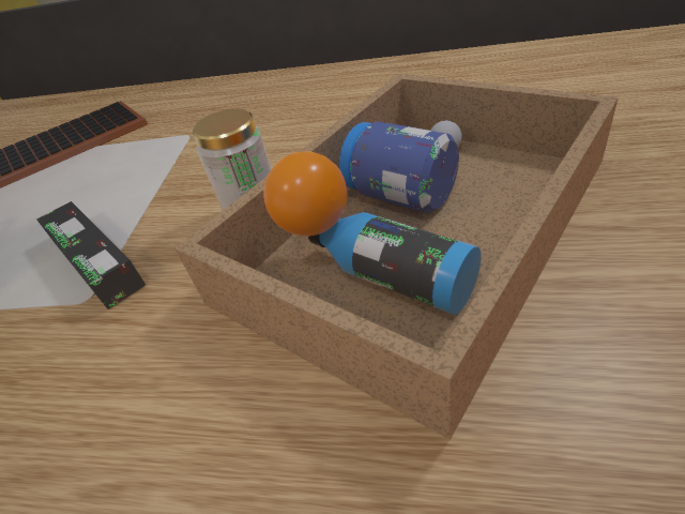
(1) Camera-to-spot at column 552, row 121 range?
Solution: 0.508 meters
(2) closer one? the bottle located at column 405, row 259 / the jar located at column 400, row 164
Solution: The bottle
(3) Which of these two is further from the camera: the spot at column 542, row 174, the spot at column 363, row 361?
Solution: The spot at column 542, row 174
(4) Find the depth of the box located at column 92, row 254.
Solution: 0.474 meters
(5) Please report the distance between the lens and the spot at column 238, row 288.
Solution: 0.369 meters
